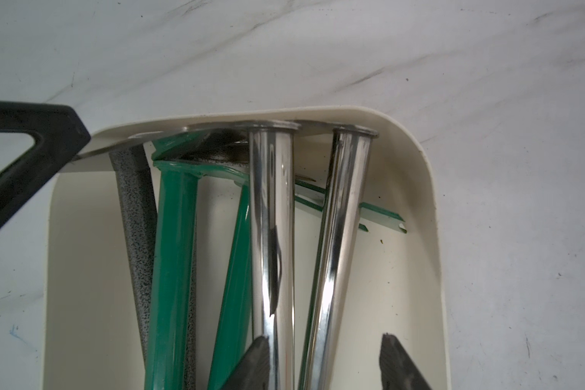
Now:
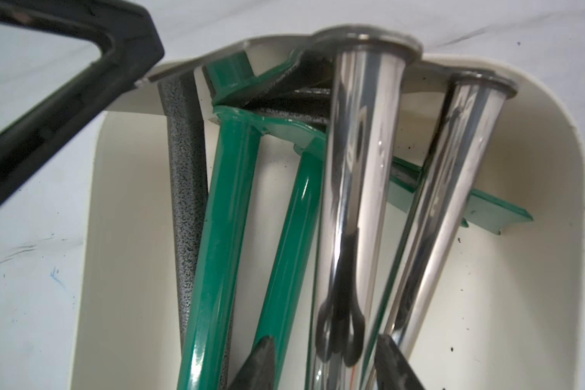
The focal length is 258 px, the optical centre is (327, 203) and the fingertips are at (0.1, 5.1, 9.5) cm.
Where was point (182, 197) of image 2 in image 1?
[135, 239]
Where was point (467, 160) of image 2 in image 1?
[352, 186]
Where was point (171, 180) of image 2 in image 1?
[123, 225]
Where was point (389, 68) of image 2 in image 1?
[282, 141]
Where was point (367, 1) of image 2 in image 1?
[286, 54]
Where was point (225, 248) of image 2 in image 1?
[174, 277]
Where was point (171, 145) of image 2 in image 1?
[121, 195]
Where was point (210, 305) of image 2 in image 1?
[165, 329]
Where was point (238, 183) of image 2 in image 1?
[182, 220]
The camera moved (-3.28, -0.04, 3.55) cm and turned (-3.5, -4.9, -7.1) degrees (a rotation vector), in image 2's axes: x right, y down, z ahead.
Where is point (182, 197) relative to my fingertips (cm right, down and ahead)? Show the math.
Same point in image 1: (135, 239)
Lens distortion: small
Without the rotation = (135, 239) rotated by (3.5, 4.9, 7.1) degrees = (166, 200)
Disparity in x = 166 - 182 = -16 px
Pixels from centre = 166 - 327 = -161 px
Depth = (focal length * move right - pixels from centre * move ahead) / disparity = (258 * (-3.28) - (-161) * 3.55) / (-16) = (-846.24 - (-571.55)) / (-16) = -274.69 / (-16) = 17.2 cm
Right of the camera = (x - centre x) * depth / focal length = (182 - 327) * 17.2 / 258 = -9.7 cm
Down from the camera = (y - centre y) * depth / focal length = (197 - 203) * 17.2 / 258 = -0.4 cm
From the fingertips = (right, down, depth) - fingertips = (-9.7, -0.4, 17.2) - (0.1, 5.1, 9.5) = (-9.8, -5.5, 7.7) cm
Between the fingers? no
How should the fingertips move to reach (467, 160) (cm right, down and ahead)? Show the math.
Same point in image 1: (352, 186)
Lens distortion: small
Without the rotation = (352, 186) rotated by (3.5, 4.9, 7.1) degrees = (378, 174)
Disparity in x = 378 - 467 = -89 px
Pixels from centre = 378 - 327 = 51 px
Depth = (focal length * move right - pixels from centre * move ahead) / disparity = (258 * (-3.28) - 51 * 3.55) / (-89) = (-846.24 - 181.05) / (-89) = -1027.29 / (-89) = 11.5 cm
Right of the camera = (x - centre x) * depth / focal length = (467 - 327) * 11.5 / 258 = 6.2 cm
Down from the camera = (y - centre y) * depth / focal length = (160 - 203) * 11.5 / 258 = -1.9 cm
From the fingertips = (right, down, depth) - fingertips = (6.2, -1.9, 11.5) - (0.1, 5.1, 9.5) = (6.1, -7.0, 2.0) cm
Between the fingers? no
